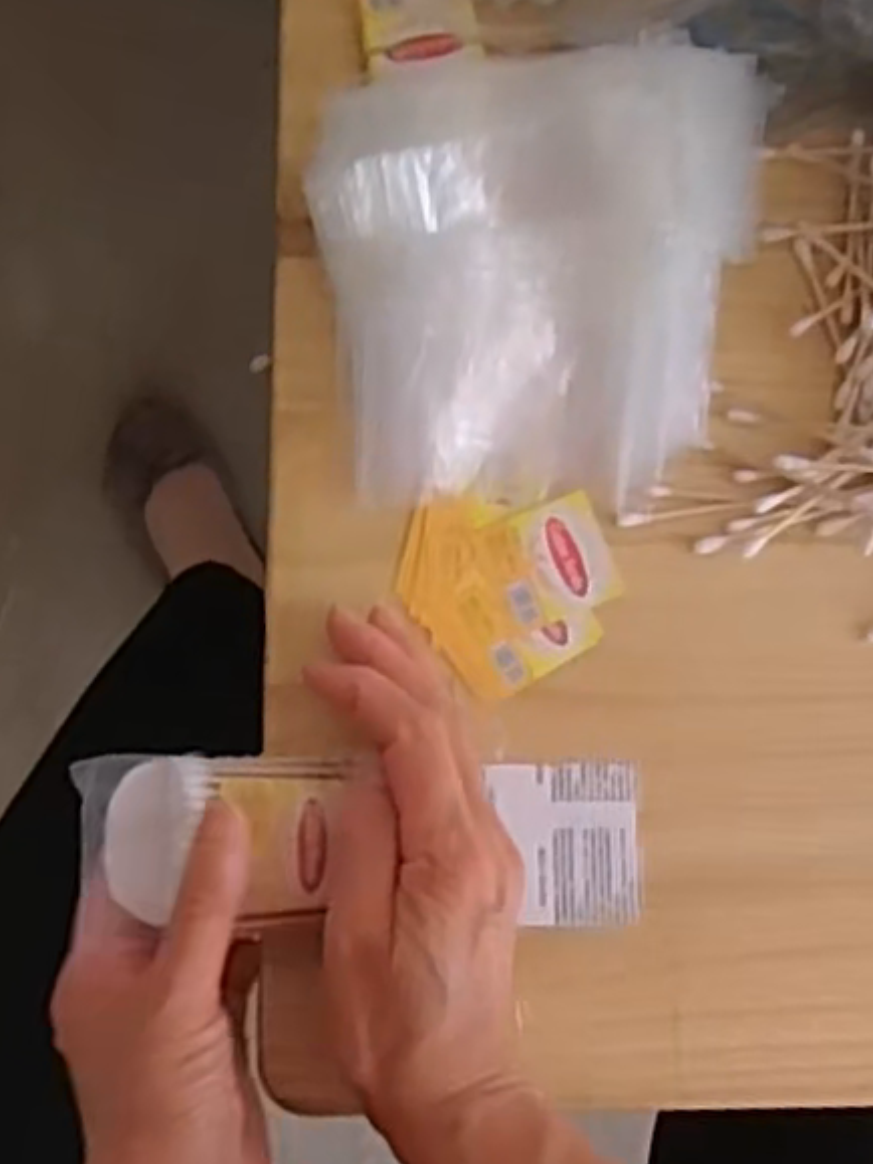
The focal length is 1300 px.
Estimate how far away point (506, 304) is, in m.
0.413
